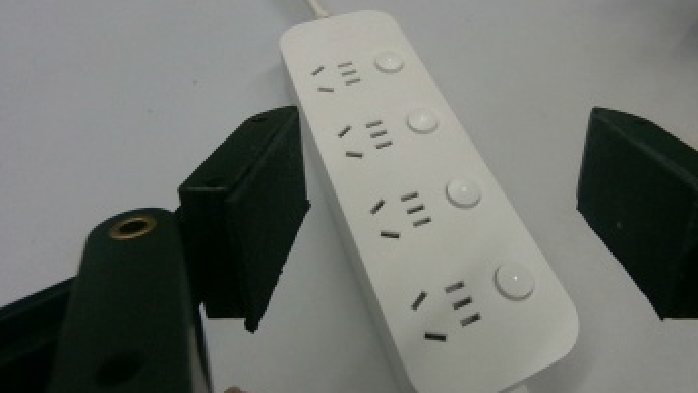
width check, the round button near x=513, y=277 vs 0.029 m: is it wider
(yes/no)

No.

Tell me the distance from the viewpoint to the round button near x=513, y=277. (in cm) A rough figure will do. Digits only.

17

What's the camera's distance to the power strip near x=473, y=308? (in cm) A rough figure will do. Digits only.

16

